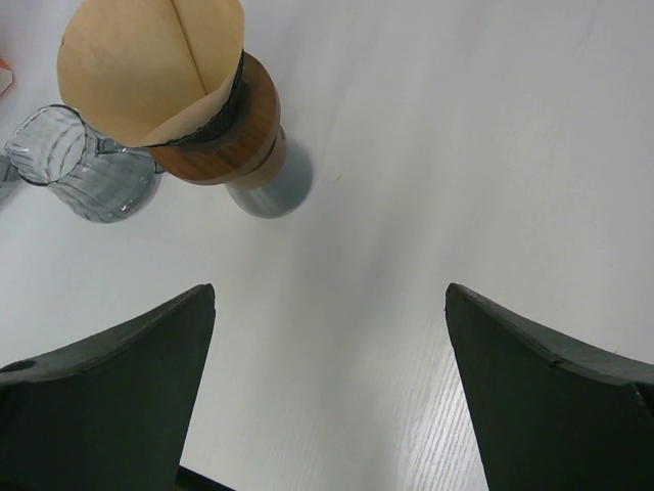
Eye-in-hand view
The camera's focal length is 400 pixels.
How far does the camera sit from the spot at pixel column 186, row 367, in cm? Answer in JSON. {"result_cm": 12.2}
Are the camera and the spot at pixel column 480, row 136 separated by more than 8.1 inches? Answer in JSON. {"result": true}
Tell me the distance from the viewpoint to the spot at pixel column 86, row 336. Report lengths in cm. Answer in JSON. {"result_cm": 41.7}
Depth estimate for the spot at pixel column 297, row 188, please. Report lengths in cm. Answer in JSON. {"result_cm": 40.1}
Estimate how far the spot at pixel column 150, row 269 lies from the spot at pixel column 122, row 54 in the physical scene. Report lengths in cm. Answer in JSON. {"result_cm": 24.0}
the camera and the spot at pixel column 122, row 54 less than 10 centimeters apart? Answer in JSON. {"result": false}
